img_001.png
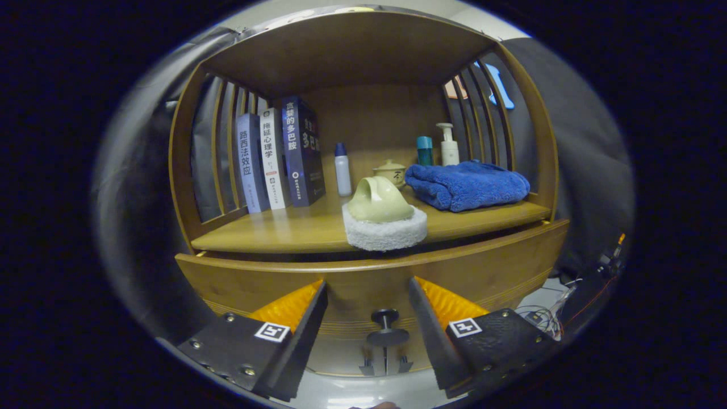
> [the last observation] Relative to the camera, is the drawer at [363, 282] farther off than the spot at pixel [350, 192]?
No.
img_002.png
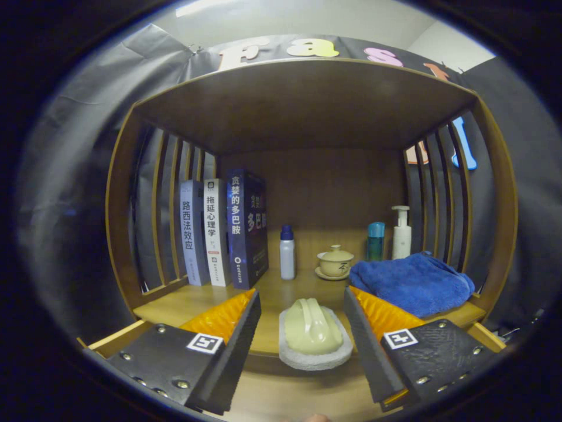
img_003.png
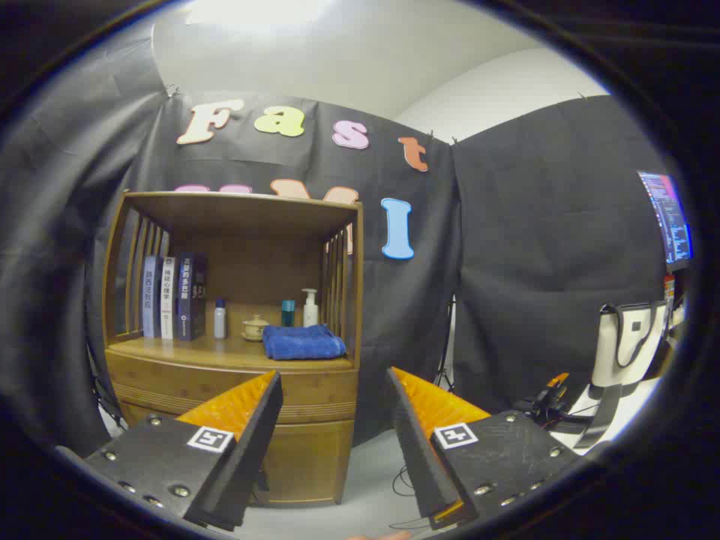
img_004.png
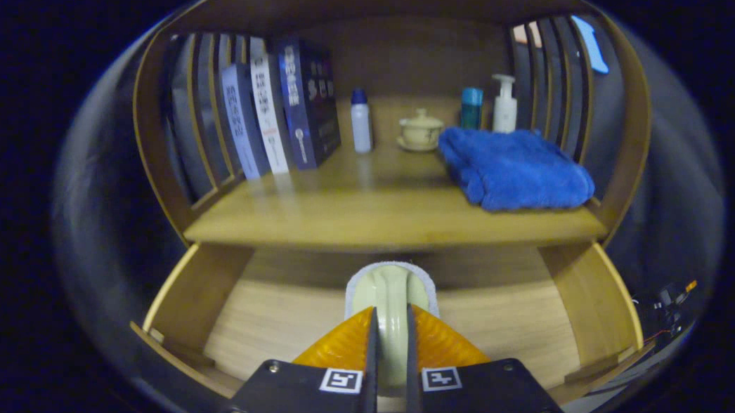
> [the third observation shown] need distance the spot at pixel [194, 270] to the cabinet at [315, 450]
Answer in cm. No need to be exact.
61 cm.
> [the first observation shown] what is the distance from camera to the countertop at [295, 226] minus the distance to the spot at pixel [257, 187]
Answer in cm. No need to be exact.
-10 cm.
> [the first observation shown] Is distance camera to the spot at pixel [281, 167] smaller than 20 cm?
No.
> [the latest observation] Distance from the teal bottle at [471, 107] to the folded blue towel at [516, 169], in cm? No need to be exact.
21 cm.
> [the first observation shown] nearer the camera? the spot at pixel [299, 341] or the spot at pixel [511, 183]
The spot at pixel [299, 341].
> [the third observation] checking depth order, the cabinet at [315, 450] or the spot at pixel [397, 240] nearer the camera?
The cabinet at [315, 450].
